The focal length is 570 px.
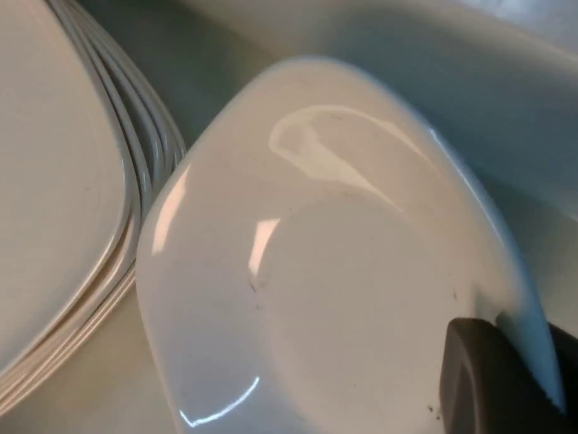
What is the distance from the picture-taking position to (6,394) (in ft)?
0.911

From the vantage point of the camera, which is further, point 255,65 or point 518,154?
point 255,65

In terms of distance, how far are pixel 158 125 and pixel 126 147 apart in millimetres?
26

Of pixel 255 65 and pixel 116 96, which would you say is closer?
pixel 116 96

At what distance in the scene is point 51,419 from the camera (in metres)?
0.332

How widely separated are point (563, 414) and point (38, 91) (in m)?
0.262

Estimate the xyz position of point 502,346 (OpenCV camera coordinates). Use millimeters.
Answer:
(39, 23, 104)

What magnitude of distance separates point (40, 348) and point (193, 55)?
0.172 metres

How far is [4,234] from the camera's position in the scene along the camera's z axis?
279mm

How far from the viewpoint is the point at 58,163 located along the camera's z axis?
26.5 centimetres

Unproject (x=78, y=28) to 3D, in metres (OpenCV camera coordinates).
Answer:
(-0.099, -0.089, 0.267)

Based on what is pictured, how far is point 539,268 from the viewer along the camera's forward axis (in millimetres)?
240

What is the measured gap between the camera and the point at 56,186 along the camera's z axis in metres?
0.264

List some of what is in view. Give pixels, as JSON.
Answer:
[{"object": "small dish", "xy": [348, 289]}, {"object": "held dish", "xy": [323, 289]}]

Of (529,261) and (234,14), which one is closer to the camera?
(529,261)

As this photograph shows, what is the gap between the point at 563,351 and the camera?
0.104 metres

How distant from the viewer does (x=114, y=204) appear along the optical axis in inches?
9.58

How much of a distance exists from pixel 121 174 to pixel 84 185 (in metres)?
0.025
